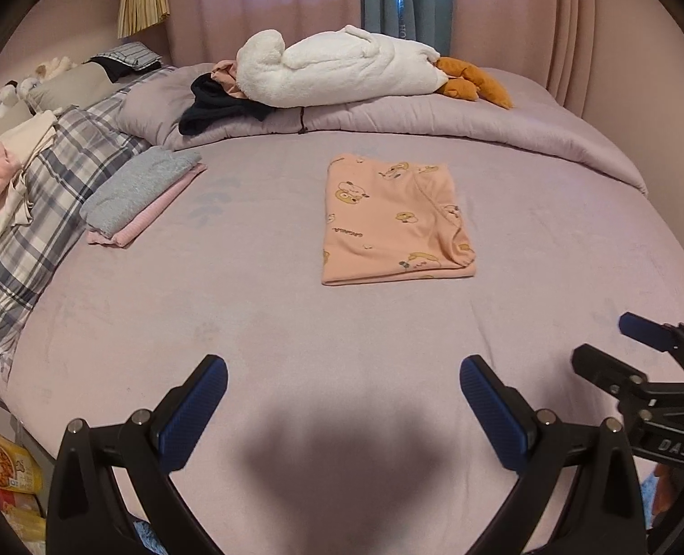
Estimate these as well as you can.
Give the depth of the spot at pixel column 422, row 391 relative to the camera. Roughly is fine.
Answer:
That's 22 cm.
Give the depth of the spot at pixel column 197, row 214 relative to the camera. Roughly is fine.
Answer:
That's 42 cm.
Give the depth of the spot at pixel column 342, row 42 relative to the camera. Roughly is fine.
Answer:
That's 46 cm.
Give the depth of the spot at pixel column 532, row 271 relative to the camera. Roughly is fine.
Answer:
That's 30 cm.
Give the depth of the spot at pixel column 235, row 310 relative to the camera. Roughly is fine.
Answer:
That's 29 cm.
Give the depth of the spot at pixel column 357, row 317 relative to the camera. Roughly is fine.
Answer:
That's 27 cm.
